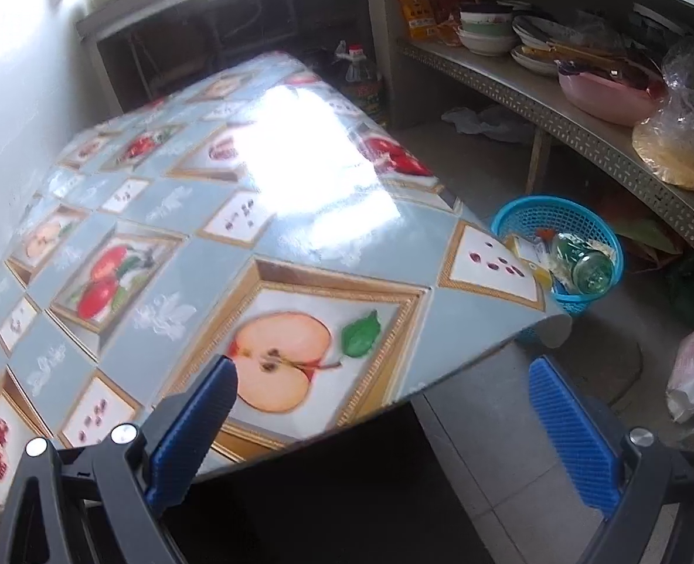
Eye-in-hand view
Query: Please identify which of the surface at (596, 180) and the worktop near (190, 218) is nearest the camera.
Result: worktop near (190, 218)
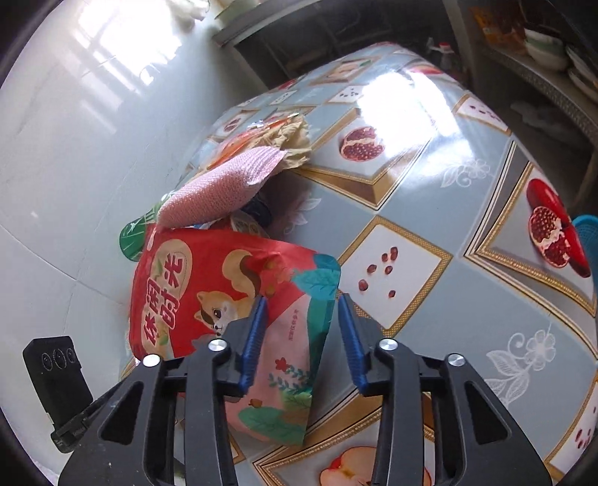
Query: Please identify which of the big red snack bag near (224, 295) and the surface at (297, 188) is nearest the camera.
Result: big red snack bag near (224, 295)
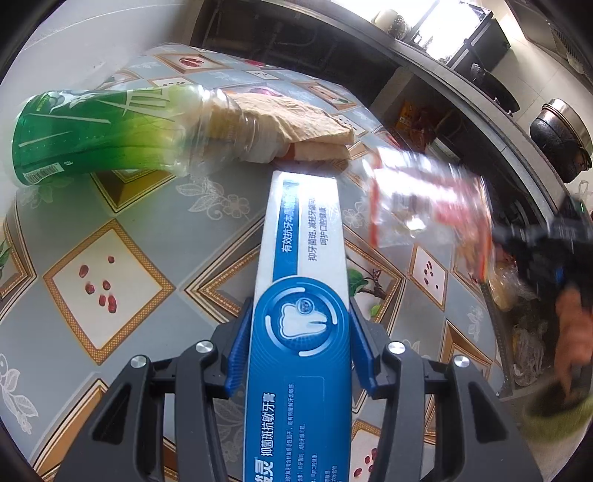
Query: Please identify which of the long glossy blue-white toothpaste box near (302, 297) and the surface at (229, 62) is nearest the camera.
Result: long glossy blue-white toothpaste box near (302, 297)
